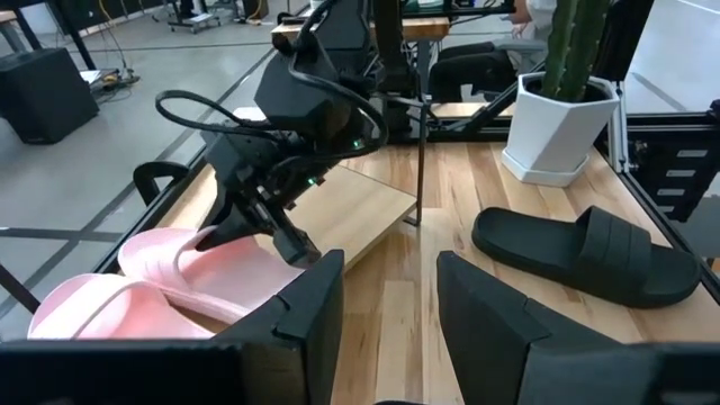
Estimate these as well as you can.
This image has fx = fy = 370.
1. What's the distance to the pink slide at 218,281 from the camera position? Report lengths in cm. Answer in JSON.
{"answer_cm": 41.3}
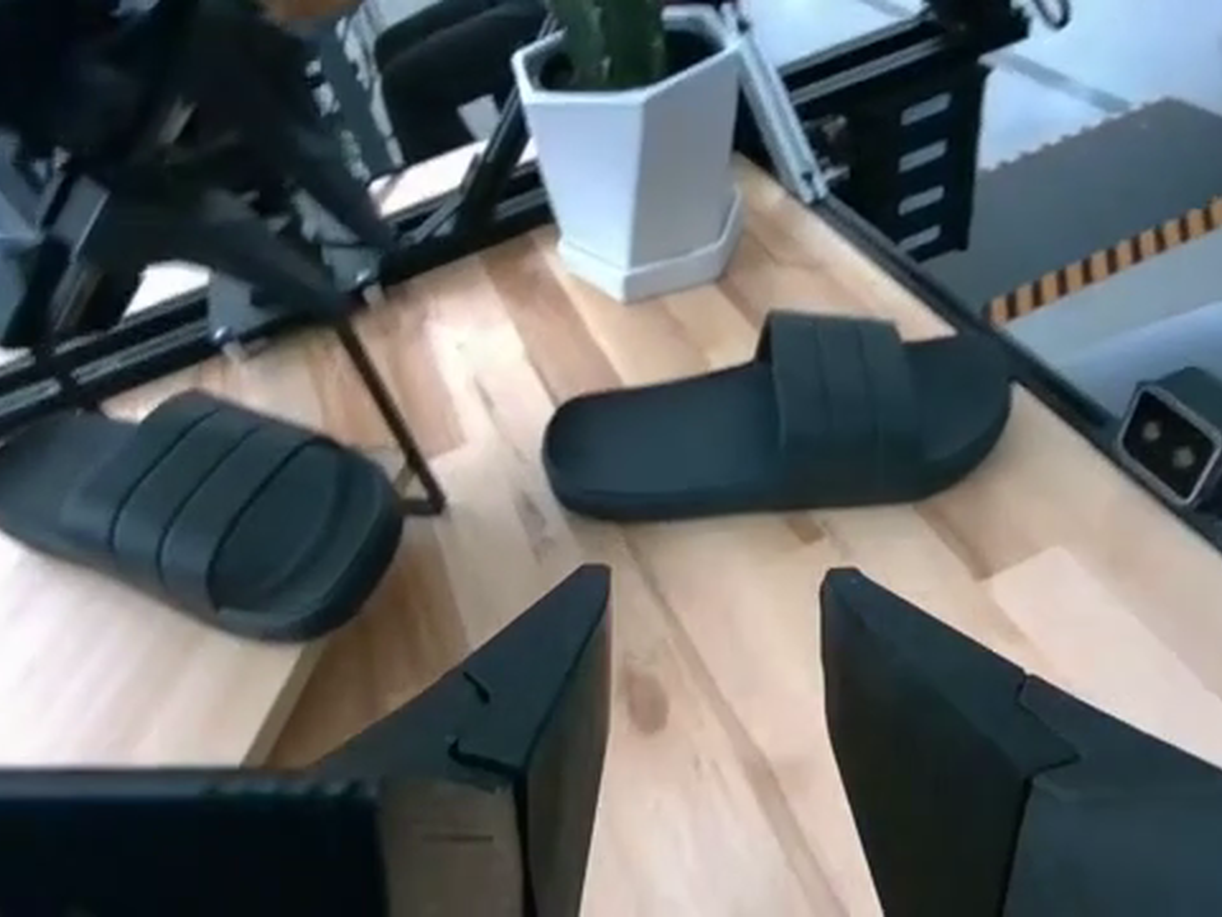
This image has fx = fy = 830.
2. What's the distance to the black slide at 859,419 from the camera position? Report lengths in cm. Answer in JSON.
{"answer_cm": 38.8}
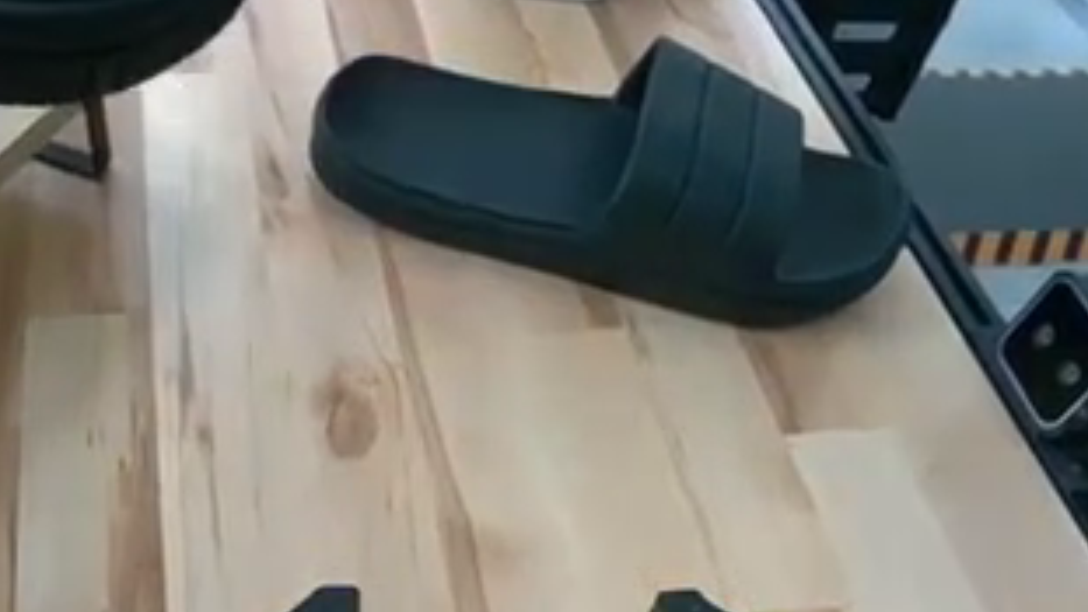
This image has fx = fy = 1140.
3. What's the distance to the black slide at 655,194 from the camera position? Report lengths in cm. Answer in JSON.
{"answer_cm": 42.1}
